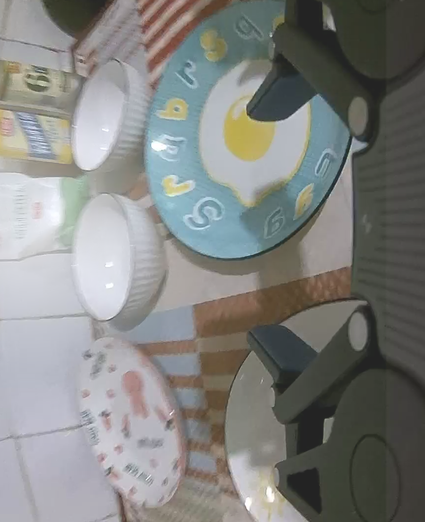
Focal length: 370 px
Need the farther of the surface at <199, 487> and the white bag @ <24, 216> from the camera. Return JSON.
{"estimate": "white bag @ <24, 216>"}
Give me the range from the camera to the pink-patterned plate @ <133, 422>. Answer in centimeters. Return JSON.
{"estimate_cm": 39.3}
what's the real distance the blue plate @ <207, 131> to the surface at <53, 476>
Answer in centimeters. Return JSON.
{"estimate_cm": 45.0}
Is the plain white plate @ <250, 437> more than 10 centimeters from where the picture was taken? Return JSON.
{"estimate": true}
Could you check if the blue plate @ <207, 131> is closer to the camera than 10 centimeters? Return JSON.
{"estimate": false}
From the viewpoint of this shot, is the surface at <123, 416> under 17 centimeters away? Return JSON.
{"estimate": false}
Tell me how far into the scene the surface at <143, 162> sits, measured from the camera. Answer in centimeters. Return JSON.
{"estimate_cm": 38.0}
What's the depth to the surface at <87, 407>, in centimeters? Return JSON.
{"estimate_cm": 42.9}
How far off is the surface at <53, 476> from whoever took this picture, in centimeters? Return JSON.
{"estimate_cm": 38.6}
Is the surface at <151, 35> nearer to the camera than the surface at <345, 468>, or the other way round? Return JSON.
{"estimate": "surface at <345, 468>"}
